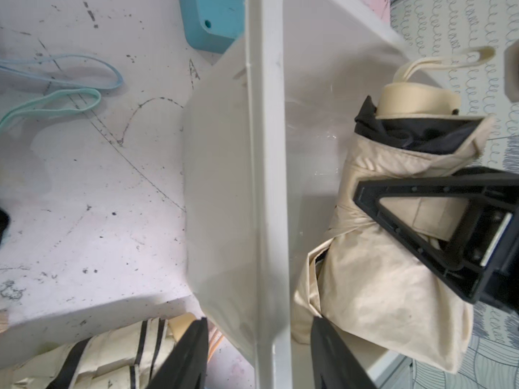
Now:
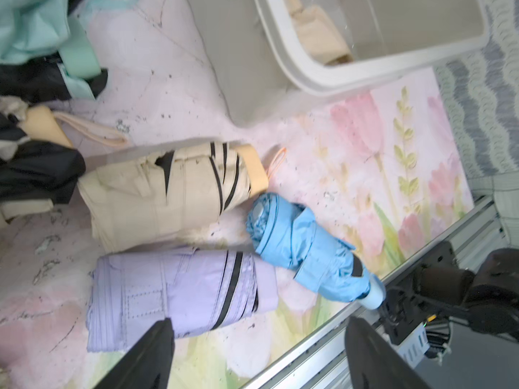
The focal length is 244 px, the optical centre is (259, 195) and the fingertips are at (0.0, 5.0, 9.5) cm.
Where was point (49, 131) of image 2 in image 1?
out of view
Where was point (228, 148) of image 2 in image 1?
[164, 333]
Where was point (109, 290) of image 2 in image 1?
out of view
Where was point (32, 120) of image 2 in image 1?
out of view
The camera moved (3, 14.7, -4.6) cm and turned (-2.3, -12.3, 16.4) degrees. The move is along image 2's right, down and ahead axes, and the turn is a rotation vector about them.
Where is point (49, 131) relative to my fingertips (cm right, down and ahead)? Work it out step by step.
Match in image 1: out of view, so can't triangulate
Estimated depth ≈ 17.1 cm
Right of the camera ≈ -14.8 cm
Down from the camera ≈ -4.2 cm
Offset = (right, down, depth) − fingertips = (-14.8, -4.2, 17.1) − (0.0, 5.0, 9.5) = (-14.8, -9.2, 7.6) cm
Is that point where the fingertips would close? no
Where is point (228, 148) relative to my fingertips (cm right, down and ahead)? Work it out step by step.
Match in image 1: (164, 333)
Lens distortion: small
Corrected for the turn = (164, 333) rotated by (2.3, 12.3, -16.4) degrees = (259, 328)
Disparity in y = 328 − 148 = 180 px
Pixels from centre = 328 − 195 = 133 px
Depth = (focal length × move down − pixels from centre × move ahead) ÷ disparity = (244 × 14.7 − 133 × (-4.6)) ÷ 180 = (3586.8 − (-611.8)) ÷ 180 = 4198.6 ÷ 180 = 23.3 cm
Right of the camera ≈ -3.0 cm
Down from the camera ≈ -4.2 cm
Offset = (right, down, depth) − fingertips = (-3.0, -4.2, 23.3) − (0.0, 5.0, 9.5) = (-3.0, -9.2, 13.8) cm
Is that point where the fingertips would close? no
